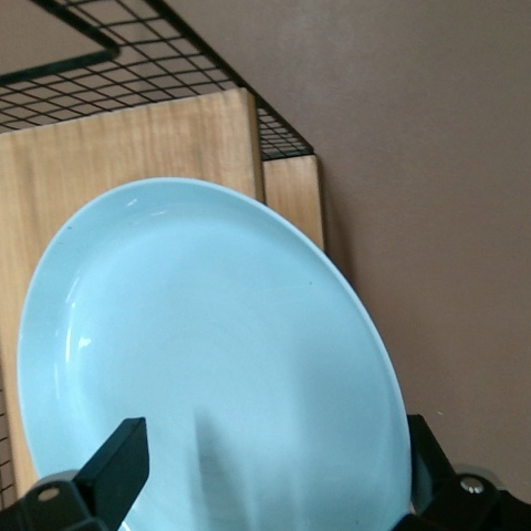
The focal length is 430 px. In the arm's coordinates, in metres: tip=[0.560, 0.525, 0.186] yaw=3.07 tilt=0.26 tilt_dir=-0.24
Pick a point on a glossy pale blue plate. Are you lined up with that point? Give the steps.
Glossy pale blue plate: at (183, 309)
Where the gripper would land: (274, 423)
Offset right in the picture: about -0.030 m
Offset up in the picture: about 0.045 m
Picture right, in the arm's axes = (cos(yaw), sin(yaw)) = (cos(3.07), sin(3.07)) = (-0.997, 0.072)
Picture up, in the arm's axes = (-sin(yaw), cos(yaw)) = (-0.072, -0.997)
Move = offset right * picture right + offset up * picture up = -0.030 * (-0.997, 0.072) + 0.045 * (-0.072, -0.997) = (0.027, -0.047) m
Target = tip + move = (0.560, 0.525) + (0.027, -0.047) = (0.587, 0.478) m
Length of the move = sqrt(0.027^2 + (-0.047)^2) = 0.054 m
Lined up (within 0.02 m)? 0.054 >= 0.02, so no
